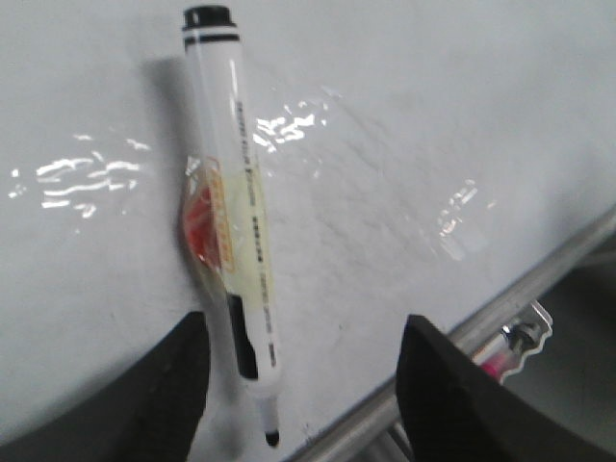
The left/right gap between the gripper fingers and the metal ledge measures 0.158 m to the right.
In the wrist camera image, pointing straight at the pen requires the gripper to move up.
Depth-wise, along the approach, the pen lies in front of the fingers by 0.035 m.
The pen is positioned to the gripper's left.
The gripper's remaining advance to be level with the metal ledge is 0.186 m.
